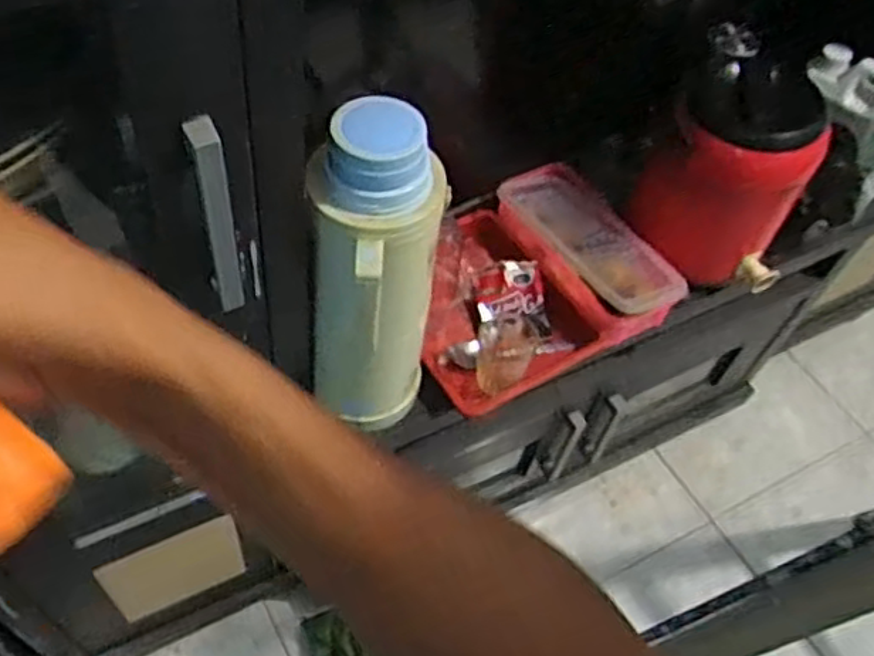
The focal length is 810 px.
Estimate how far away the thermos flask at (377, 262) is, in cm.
79.1
